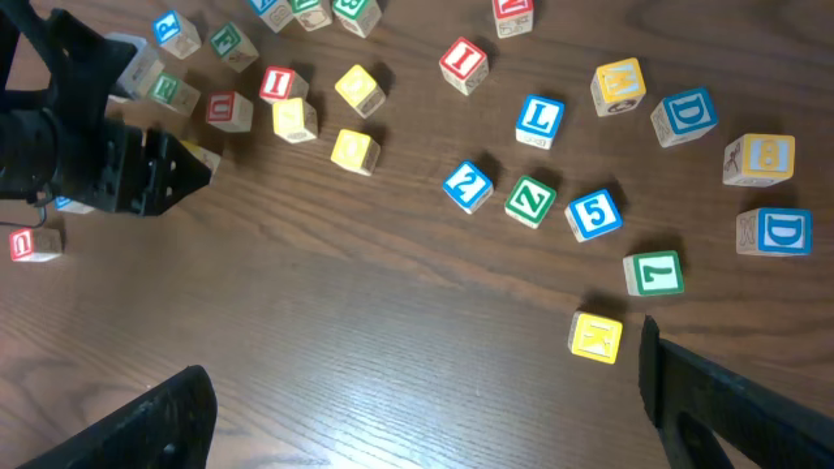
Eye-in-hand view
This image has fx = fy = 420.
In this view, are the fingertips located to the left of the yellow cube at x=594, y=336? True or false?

true

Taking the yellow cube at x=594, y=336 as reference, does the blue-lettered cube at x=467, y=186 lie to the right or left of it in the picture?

left

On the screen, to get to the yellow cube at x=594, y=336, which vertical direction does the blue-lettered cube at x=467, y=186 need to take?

down

